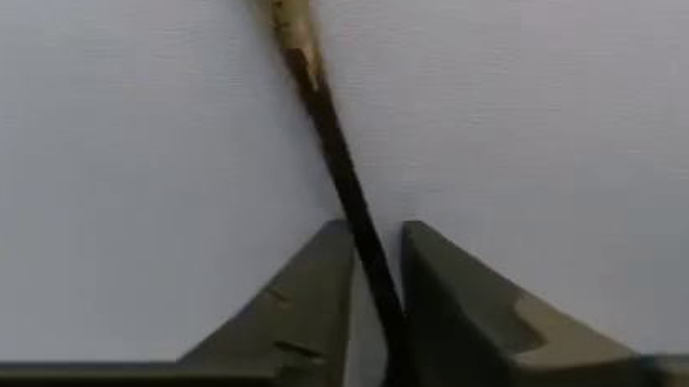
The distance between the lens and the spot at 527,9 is 3.9 in.
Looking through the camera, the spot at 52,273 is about 4.1 in away.
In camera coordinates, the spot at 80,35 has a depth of 3.6 in.
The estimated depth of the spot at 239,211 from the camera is 4.1 in.
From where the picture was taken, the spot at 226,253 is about 4.2 in away.
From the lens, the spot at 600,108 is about 4.1 in away.
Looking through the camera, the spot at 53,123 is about 3.8 in away.
